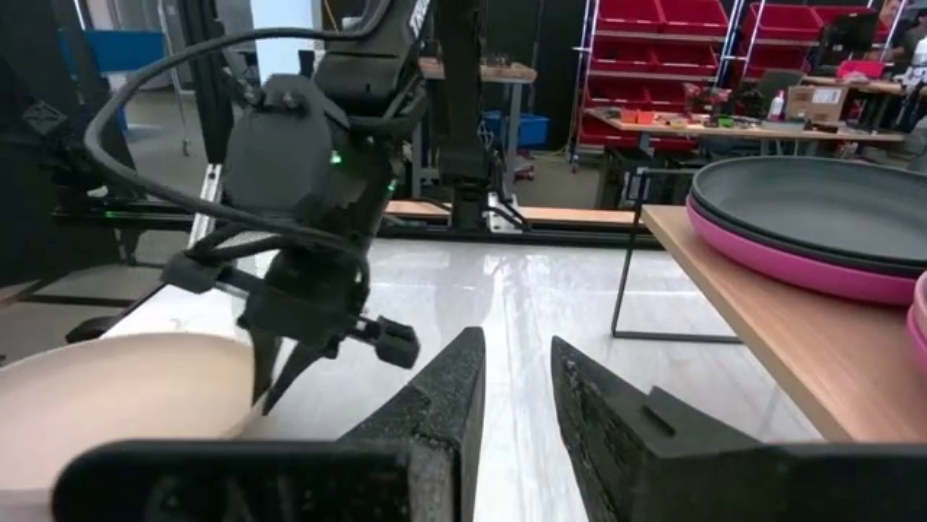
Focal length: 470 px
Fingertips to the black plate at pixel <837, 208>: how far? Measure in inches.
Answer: 15.1 inches
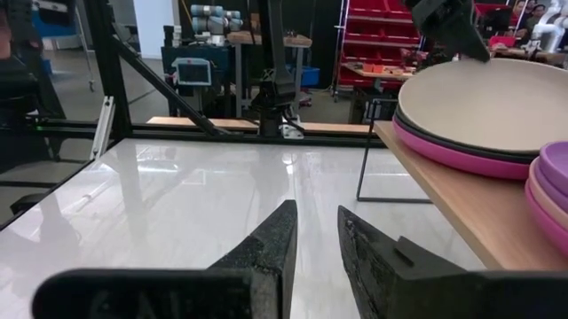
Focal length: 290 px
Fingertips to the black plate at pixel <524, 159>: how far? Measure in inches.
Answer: 10.1 inches
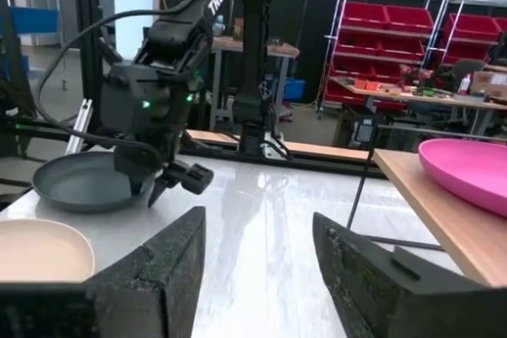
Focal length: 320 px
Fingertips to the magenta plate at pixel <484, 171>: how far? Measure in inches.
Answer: 16.4 inches
